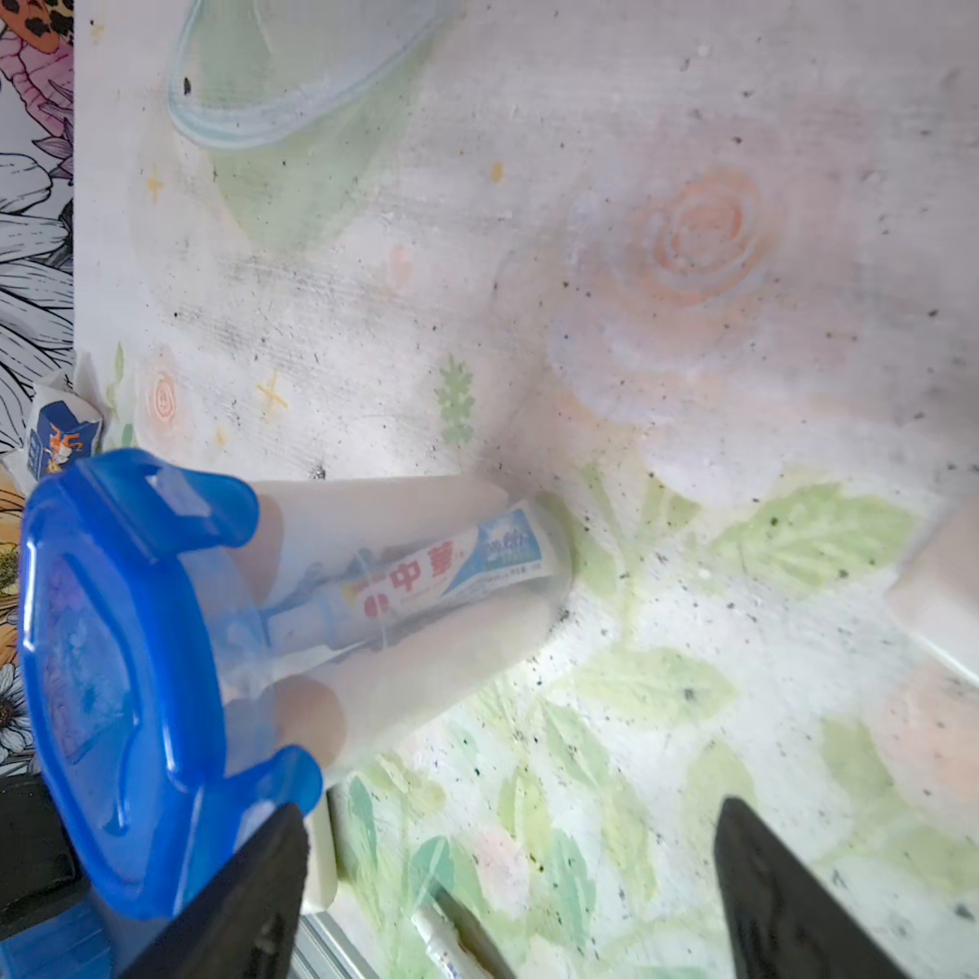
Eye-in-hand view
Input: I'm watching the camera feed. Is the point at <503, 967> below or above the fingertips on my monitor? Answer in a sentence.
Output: The point at <503, 967> appears below the fingertips in the shot.
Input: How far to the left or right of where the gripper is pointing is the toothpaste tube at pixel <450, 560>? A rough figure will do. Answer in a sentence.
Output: Lining my fingers up with the toothpaste tube at pixel <450, 560> takes a sideways move of 2 centimeters to the left.
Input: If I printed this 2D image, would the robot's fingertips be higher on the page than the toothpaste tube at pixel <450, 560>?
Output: No.
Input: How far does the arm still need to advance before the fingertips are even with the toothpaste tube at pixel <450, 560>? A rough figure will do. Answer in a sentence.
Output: Projected onto the approach axis, the distance from the fingertips to the toothpaste tube at pixel <450, 560> comes to 9 centimeters.
